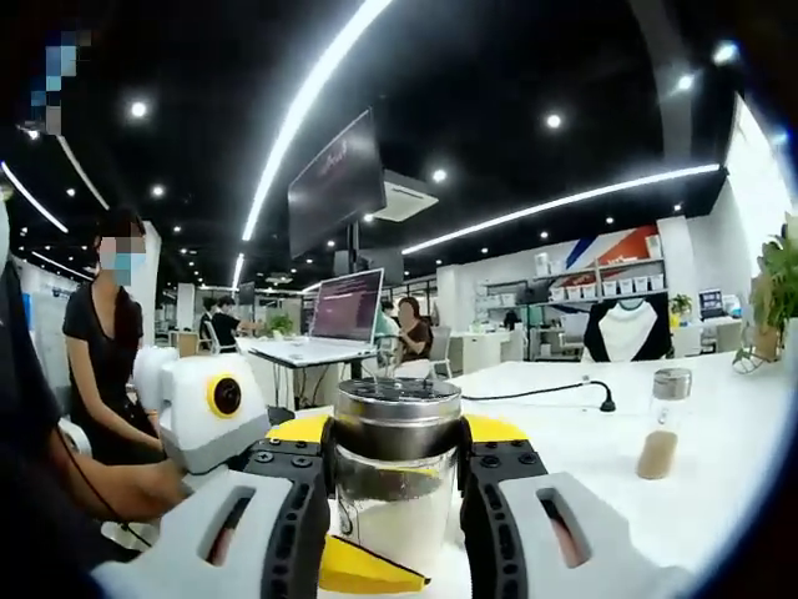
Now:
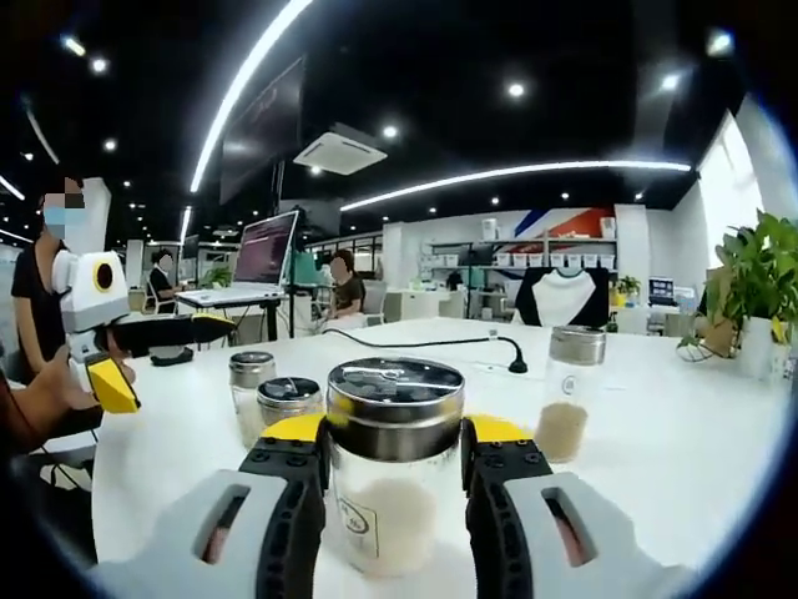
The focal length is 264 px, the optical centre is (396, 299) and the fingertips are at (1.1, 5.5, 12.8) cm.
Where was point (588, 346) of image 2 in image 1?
[681, 384]
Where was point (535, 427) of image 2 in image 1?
[637, 454]
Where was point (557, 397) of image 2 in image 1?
[654, 427]
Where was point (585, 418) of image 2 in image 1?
[676, 441]
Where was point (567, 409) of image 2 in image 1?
[665, 436]
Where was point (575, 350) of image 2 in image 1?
[672, 389]
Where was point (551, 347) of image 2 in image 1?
[653, 389]
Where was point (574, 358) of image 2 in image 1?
[670, 396]
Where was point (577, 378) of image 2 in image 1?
[670, 410]
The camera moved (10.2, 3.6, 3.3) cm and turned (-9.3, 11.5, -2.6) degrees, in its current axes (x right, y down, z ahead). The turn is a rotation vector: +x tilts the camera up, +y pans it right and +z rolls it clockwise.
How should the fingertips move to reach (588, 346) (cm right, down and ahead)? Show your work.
Same point in image 1: (681, 384)
Lens distortion: too large to triangulate
Depth by eye ~ 16.8 cm
Right of the camera ~ 15.5 cm
Down from the camera ~ 3.7 cm
From the fingertips = (right, down, depth) - fingertips = (15.5, 3.7, 16.8) - (1.1, 5.5, 12.8) = (14.4, -1.8, 4.0) cm
Between the fingers? no
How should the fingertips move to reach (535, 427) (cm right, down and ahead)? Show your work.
Same point in image 1: (637, 454)
Lens distortion: too large to triangulate
Depth by eye ~ 24.6 cm
Right of the camera ~ 15.9 cm
Down from the camera ~ 14.6 cm
From the fingertips = (right, down, depth) - fingertips = (15.9, 14.6, 24.6) - (1.1, 5.5, 12.8) = (14.8, 9.1, 11.8) cm
Between the fingers? no
